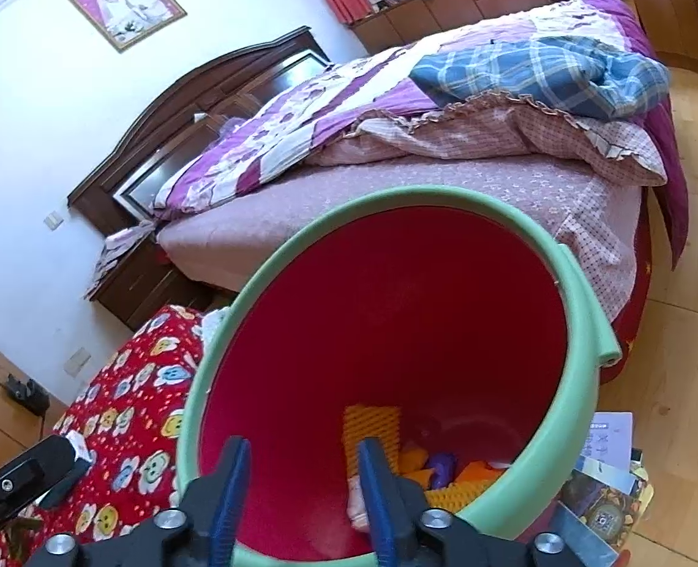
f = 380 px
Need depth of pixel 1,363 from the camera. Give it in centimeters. 131.1
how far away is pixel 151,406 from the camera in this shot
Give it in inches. 11.2
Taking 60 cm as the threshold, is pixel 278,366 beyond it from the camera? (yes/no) no
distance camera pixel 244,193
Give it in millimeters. 1201
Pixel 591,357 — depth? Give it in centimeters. 11.7
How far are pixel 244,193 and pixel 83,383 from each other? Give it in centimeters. 154.9
